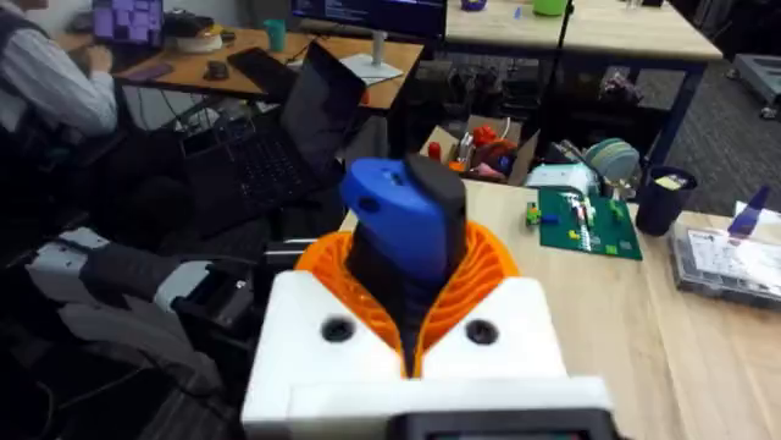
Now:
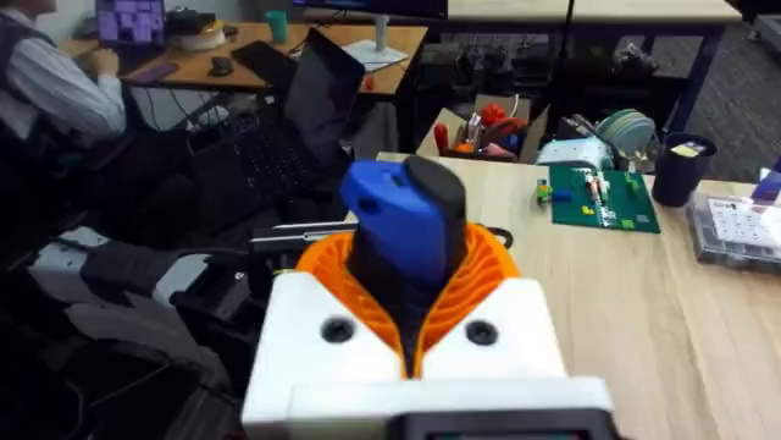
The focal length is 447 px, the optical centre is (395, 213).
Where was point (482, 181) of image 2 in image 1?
[474, 199]
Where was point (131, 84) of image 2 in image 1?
[123, 82]
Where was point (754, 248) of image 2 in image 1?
[730, 279]
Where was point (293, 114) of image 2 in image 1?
[289, 122]
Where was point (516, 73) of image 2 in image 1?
[506, 95]
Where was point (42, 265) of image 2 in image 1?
[40, 264]
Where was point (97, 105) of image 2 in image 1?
[89, 101]
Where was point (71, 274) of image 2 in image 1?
[70, 274]
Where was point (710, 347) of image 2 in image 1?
[686, 373]
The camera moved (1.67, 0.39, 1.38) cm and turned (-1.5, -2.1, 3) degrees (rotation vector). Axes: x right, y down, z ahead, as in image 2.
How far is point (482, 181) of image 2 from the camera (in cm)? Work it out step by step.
Match in image 1: (474, 199)
Lens distortion: small
With the camera's turn undone = (474, 199) rotated by (1.5, 2.1, -3) degrees = (490, 183)
Shift in x = 490 - 482 = 8 px, too small to triangulate
Depth by eye ≈ 84.3 cm
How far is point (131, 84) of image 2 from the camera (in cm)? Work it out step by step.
Match in image 1: (123, 82)
Lens distortion: small
With the camera's turn undone = (123, 82) rotated by (1.5, 2.1, -3) degrees = (136, 86)
Shift in x = 136 - 131 = 5 px, too small to triangulate
Depth by eye ≈ 161.8 cm
